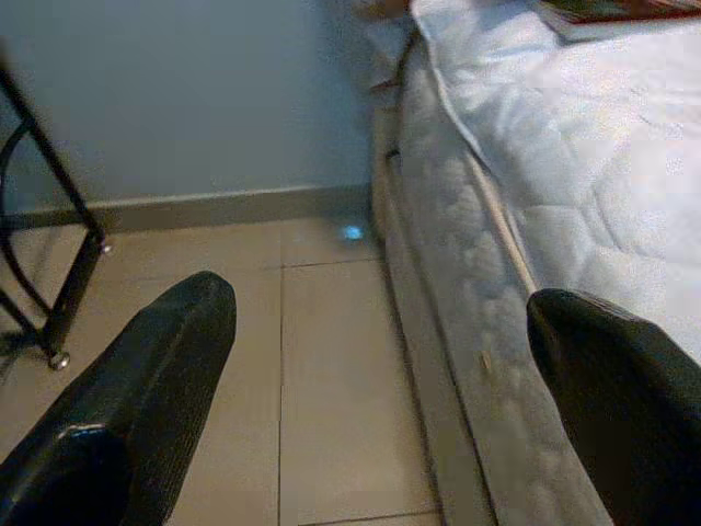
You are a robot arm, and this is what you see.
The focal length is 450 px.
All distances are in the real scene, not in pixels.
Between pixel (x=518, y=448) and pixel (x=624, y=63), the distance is 14.4in.
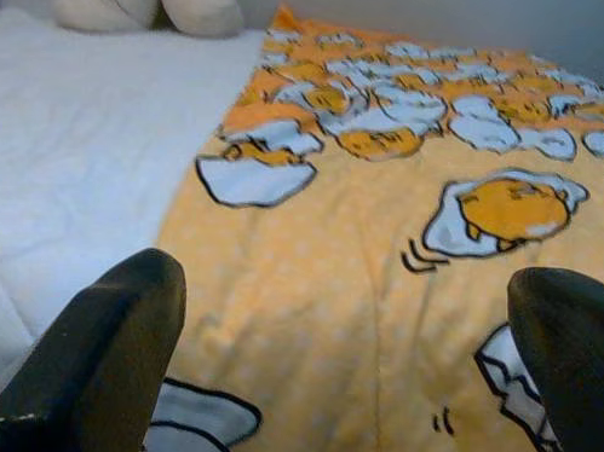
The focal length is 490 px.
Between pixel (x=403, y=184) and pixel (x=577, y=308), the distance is 19.3in.
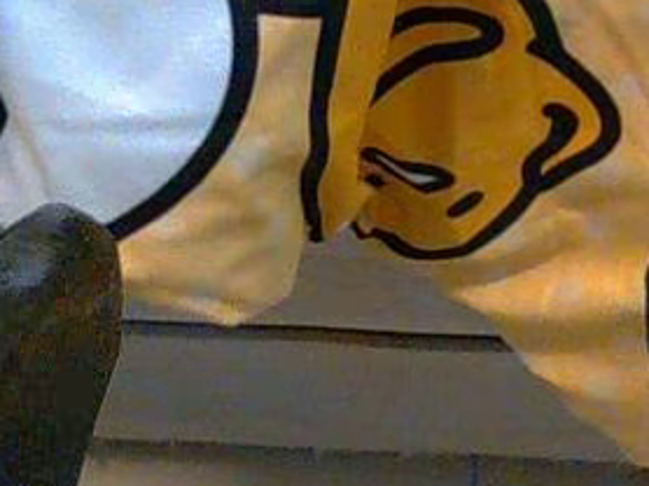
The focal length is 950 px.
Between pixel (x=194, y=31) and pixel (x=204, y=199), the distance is 1.6in.
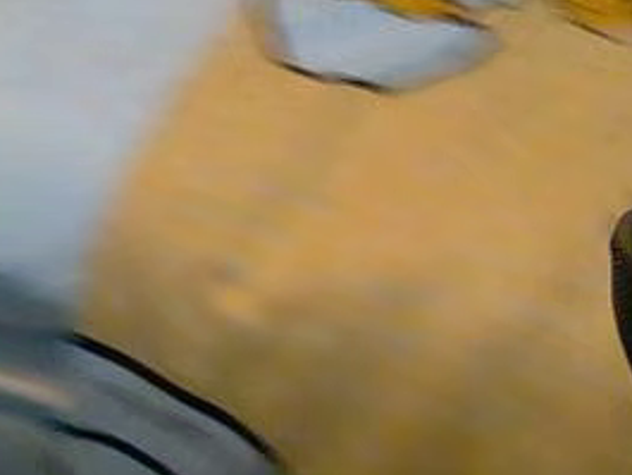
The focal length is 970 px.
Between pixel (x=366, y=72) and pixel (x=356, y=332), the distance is 6.8in.
